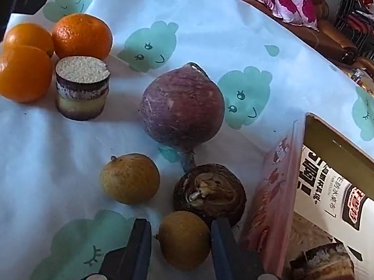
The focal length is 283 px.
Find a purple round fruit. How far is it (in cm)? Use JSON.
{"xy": [182, 105], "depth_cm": 14.6}
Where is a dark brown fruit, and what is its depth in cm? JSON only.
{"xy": [210, 195], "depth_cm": 13.7}
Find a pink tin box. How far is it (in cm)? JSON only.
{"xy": [272, 193], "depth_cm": 14.7}
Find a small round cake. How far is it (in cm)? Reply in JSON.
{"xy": [82, 87], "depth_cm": 14.8}
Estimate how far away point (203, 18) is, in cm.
23.8
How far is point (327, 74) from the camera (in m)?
0.224
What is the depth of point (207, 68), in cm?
23.1
